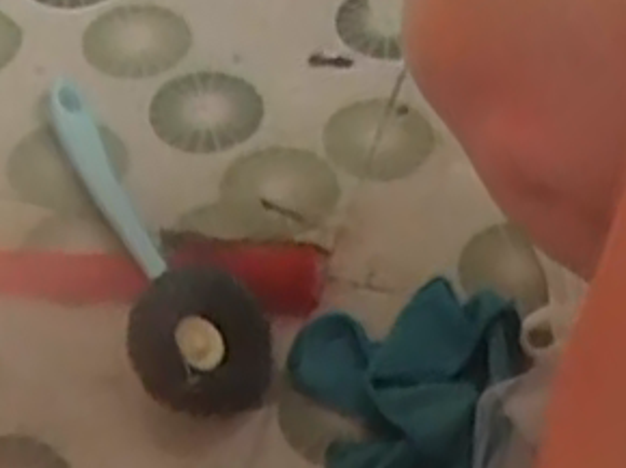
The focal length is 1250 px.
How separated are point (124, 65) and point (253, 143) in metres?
0.113

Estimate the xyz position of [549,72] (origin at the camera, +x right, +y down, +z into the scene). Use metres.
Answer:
(0.086, -0.059, 0.447)

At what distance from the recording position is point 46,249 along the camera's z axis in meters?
0.767

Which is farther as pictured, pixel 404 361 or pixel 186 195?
pixel 186 195

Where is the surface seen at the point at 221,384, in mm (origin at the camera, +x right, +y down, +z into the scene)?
(-49, 81, 678)

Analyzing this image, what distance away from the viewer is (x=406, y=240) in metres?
0.773

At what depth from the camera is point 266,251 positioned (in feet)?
2.474

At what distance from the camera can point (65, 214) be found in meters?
0.779

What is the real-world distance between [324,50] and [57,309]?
0.887 feet

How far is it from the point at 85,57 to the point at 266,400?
297mm

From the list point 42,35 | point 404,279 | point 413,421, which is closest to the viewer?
point 413,421

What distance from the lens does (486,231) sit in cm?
76.4

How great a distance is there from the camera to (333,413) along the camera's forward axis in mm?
688

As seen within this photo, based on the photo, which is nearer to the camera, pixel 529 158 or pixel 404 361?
pixel 529 158

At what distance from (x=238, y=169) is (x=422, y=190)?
0.119 metres

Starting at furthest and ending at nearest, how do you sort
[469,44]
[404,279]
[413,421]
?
1. [404,279]
2. [413,421]
3. [469,44]

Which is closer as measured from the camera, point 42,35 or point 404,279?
point 404,279

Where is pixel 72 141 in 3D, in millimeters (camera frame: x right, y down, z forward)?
(-153, -59, 811)

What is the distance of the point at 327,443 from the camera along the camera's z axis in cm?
67.7

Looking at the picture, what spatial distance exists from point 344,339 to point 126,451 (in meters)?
0.135

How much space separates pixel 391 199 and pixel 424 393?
0.508ft

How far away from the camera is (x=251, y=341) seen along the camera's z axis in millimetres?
711

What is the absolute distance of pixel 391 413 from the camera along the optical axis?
68.1 centimetres
